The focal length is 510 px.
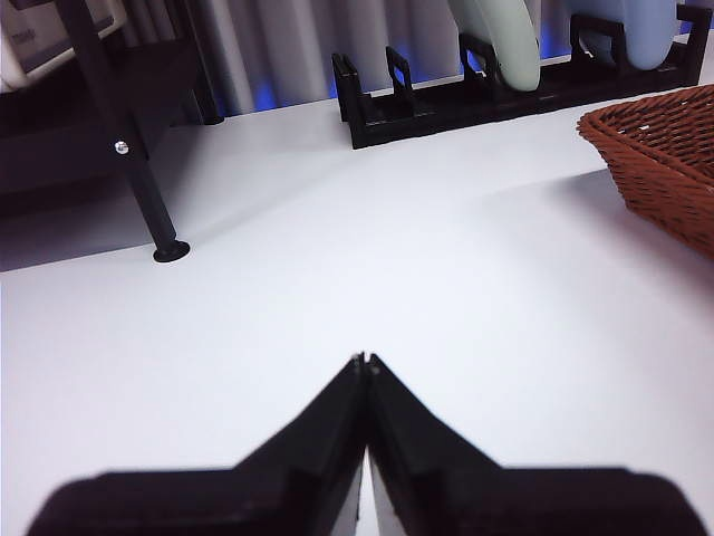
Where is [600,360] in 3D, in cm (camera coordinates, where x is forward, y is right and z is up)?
(26.4, 12.2, -4.7)

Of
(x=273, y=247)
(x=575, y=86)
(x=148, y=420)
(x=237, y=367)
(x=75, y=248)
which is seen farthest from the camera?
(x=575, y=86)

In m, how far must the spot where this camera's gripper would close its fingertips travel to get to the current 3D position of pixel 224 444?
0.15

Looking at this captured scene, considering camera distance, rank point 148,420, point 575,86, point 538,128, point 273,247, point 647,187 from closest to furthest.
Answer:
point 148,420 → point 647,187 → point 273,247 → point 538,128 → point 575,86

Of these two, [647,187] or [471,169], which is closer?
[647,187]

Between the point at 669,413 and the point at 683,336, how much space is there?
2.20 inches

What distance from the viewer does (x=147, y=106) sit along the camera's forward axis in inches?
15.87

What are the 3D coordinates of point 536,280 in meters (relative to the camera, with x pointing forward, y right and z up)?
(0.326, 0.110, -0.008)

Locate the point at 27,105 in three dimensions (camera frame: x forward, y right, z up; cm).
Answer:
(40.4, -26.9, 13.0)

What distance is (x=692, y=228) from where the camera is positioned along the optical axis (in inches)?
12.41

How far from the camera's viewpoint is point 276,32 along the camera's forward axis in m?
0.71

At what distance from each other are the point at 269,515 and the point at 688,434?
234mm

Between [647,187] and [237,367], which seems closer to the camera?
[237,367]

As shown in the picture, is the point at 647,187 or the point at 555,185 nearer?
the point at 647,187

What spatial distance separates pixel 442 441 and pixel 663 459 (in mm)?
179

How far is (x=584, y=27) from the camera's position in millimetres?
615

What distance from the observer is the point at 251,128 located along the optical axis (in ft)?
2.20

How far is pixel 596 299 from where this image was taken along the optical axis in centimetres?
30.4

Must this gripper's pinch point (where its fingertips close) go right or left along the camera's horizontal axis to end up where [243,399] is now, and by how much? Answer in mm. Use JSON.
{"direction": "left", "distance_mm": 66}

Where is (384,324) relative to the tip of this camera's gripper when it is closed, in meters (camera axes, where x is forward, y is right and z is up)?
(0.179, 0.012, -0.008)

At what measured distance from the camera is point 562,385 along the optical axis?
0.26 m

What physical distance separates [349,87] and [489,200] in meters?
0.21

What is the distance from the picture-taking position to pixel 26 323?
366mm

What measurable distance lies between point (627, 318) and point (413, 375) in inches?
4.95

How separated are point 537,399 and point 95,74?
1.080 feet

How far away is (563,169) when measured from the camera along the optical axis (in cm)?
45.2

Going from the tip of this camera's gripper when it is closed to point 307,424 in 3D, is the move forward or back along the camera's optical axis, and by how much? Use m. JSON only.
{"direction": "back", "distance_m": 0.041}
